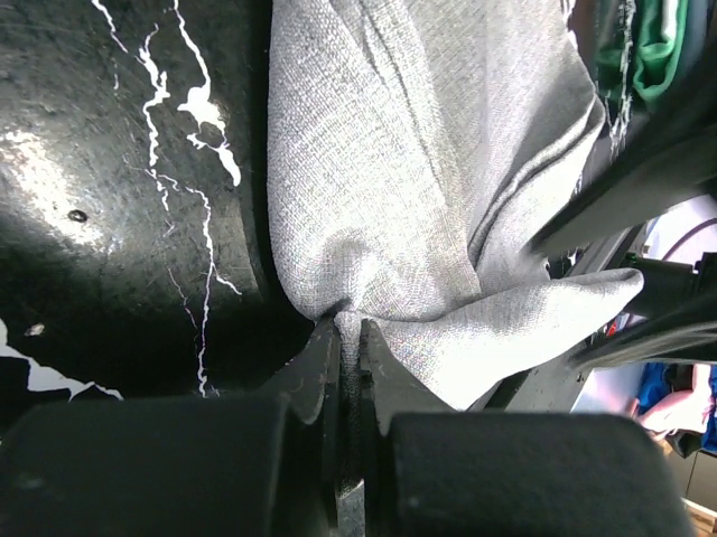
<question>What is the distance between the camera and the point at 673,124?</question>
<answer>5.8 inches</answer>
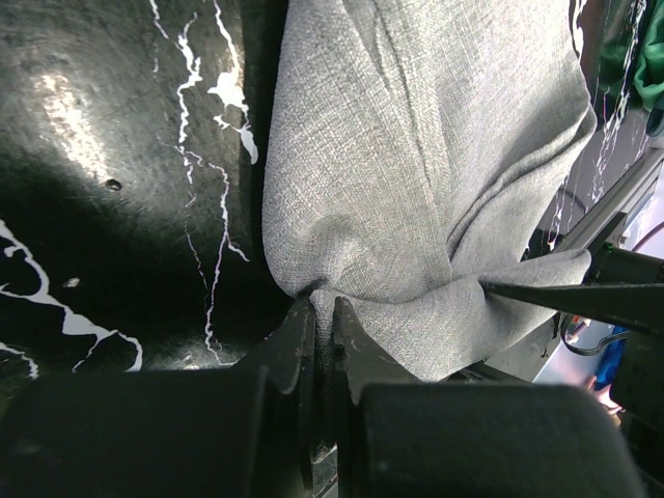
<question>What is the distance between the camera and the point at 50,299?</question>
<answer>3.8 inches</answer>
